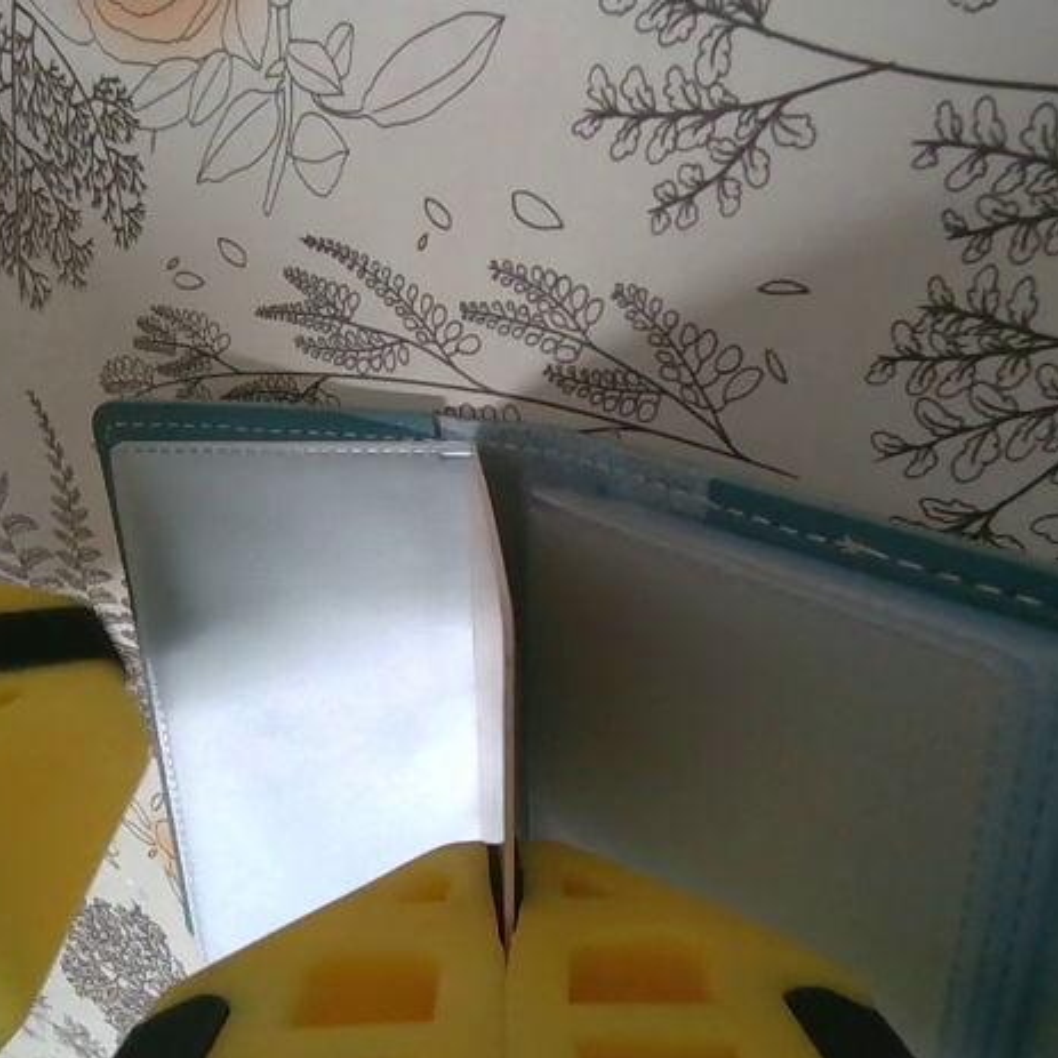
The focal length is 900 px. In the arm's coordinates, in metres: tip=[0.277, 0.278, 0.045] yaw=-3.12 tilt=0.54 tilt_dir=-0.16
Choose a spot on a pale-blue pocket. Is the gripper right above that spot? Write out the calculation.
Pale-blue pocket: at (784, 752)
Where the gripper would land: (617, 749)
Offset right in the picture ≈ 0.022 m
Offset up in the picture ≈ 0.008 m
Picture right, in the arm's axes = (cos(yaw), sin(yaw)) = (cos(-3.12), sin(-3.12)) = (-1.000, -0.022)
Picture up, in the arm's axes = (-sin(yaw), cos(yaw)) = (0.022, -1.000)
Move = offset right * picture right + offset up * picture up = 0.022 * (-1.000, -0.022) + 0.008 * (0.022, -1.000) = (-0.022, -0.008) m
New position = tip + move = (0.277, 0.278) + (-0.022, -0.008) = (0.255, 0.270) m
Length of the move = sqrt((-0.022)^2 + (-0.008)^2) = 0.023 m
Lined up (within 0.02 m)? 0.023 >= 0.02, so no
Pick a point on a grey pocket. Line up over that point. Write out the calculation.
Grey pocket: at (305, 686)
Where the gripper would land: (617, 749)
Offset right in the picture ≈ -0.053 m
Offset up in the picture ≈ -0.004 m
Picture right, in the arm's axes = (cos(yaw), sin(yaw)) = (cos(-3.12), sin(-3.12)) = (-1.000, -0.022)
Picture up, in the arm's axes = (-sin(yaw), cos(yaw)) = (0.022, -1.000)
Move = offset right * picture right + offset up * picture up = -0.053 * (-1.000, -0.022) + (-0.004) * (0.022, -1.000) = (0.053, 0.005) m
New position = tip + move = (0.277, 0.278) + (0.053, 0.005) = (0.330, 0.283) m
Length of the move = sqrt(0.053^2 + 0.005^2) = 0.053 m
Lined up already (within 0.02 m)? 0.053 >= 0.02, so no
